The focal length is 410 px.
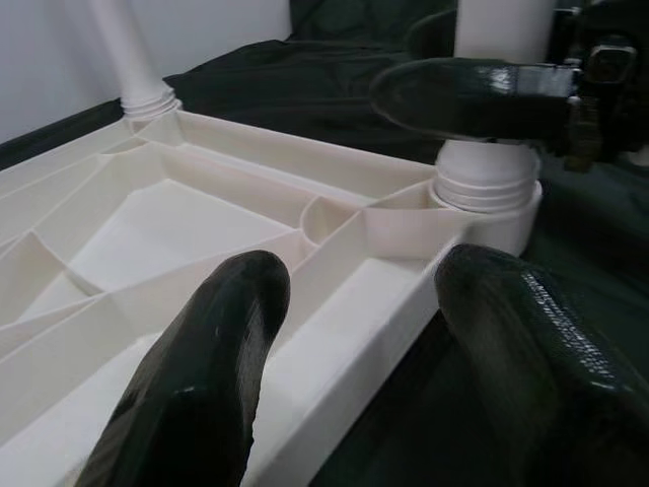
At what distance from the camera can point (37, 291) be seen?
8.60 inches

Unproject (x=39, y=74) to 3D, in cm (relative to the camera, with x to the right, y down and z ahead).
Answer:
(-29.7, -17.4, 42.3)

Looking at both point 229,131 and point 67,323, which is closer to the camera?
point 67,323

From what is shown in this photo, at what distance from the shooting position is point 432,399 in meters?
0.158

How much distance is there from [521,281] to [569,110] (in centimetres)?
10.6

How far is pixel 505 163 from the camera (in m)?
0.178

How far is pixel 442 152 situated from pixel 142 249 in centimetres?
17.9

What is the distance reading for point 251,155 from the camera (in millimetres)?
295

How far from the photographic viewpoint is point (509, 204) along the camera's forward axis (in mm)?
188

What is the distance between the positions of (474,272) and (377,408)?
0.096 m

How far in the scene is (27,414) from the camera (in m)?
0.158

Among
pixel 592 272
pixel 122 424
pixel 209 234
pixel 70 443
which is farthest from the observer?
pixel 209 234

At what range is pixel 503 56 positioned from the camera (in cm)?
15.6

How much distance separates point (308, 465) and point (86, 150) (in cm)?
27.2

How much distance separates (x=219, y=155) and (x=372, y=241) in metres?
0.160

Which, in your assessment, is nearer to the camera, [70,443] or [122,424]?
[122,424]

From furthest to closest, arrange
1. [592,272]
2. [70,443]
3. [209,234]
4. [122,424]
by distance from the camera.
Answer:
[209,234] > [592,272] > [70,443] > [122,424]

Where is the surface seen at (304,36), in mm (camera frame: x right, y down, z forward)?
(-35, -324, 642)

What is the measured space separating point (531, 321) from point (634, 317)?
0.151 m

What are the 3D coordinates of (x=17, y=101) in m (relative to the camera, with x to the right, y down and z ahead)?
(-0.315, -0.144, 0.417)

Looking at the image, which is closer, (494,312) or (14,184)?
(494,312)

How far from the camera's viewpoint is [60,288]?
223 millimetres

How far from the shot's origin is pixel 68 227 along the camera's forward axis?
9.96 inches
